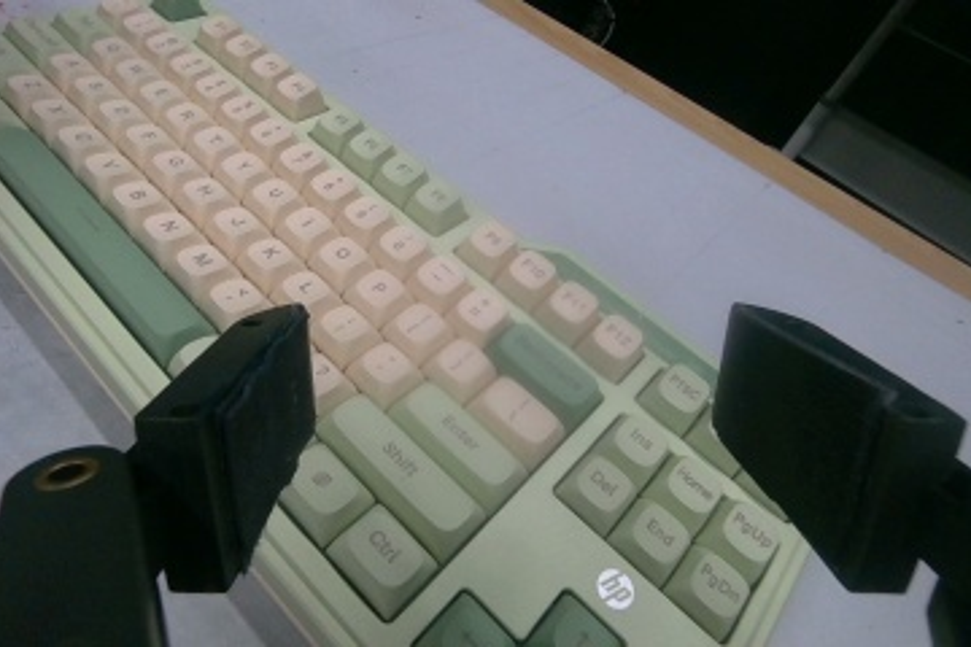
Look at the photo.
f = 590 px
* **breadth of the Ctrl key located at <378, 559>:** 2.1 cm
* **farther from camera (the keyboard located at <521, 505> vs the Ctrl key located at <378, 559>):** The keyboard
* **the spacebar located at <146, 300> camera range:** 17.3 cm
